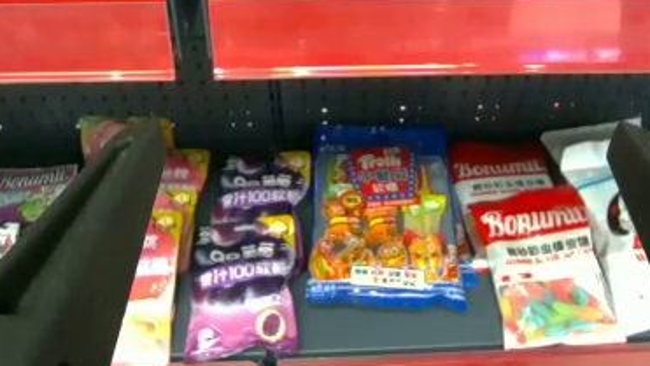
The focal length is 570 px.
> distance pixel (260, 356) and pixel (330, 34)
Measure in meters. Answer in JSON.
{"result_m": 0.367}
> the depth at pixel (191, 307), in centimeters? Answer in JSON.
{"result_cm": 58.2}
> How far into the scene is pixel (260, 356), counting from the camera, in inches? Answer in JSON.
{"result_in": 21.7}
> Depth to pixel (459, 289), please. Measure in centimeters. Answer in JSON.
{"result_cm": 58.6}
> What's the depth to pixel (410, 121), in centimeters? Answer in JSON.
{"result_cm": 73.2}
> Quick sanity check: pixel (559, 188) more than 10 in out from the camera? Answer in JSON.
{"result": true}
